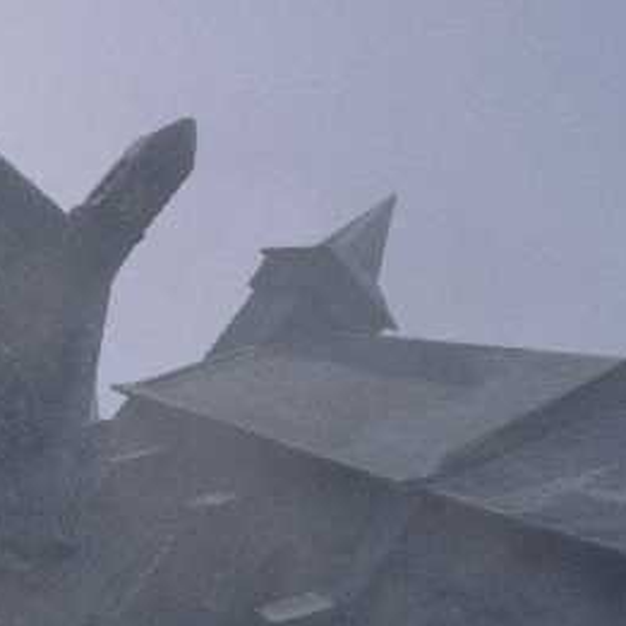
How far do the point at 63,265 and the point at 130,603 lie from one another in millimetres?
7483

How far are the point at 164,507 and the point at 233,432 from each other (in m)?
2.57

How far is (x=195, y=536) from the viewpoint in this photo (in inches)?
628

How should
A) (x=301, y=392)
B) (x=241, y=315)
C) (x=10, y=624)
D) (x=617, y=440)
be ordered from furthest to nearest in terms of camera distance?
(x=241, y=315), (x=301, y=392), (x=617, y=440), (x=10, y=624)

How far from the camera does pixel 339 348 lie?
2487 cm

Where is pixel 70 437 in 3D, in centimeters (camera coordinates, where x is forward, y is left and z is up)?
(1380, 436, -230)

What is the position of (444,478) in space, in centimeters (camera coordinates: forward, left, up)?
(1404, -247, -313)

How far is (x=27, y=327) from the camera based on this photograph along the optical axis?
49.5 ft

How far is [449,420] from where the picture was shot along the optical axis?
1648 cm

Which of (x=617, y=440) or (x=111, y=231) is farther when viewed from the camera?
(x=111, y=231)

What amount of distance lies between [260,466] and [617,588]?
887cm

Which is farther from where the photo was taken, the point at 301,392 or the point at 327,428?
the point at 301,392

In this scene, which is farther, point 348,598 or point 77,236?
point 77,236

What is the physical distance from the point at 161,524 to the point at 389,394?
21.3 ft

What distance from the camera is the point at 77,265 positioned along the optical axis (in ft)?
58.6

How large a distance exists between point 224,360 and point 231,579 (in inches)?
446

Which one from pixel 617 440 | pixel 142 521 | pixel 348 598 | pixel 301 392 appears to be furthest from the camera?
pixel 301 392

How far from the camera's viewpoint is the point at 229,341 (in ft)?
93.1

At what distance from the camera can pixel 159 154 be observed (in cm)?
1928

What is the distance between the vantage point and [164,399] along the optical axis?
21.9 meters

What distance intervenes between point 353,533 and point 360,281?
15.3 meters

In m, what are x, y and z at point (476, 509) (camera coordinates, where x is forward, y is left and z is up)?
(12.57, -2.74, -3.34)

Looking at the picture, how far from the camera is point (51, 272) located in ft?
55.2
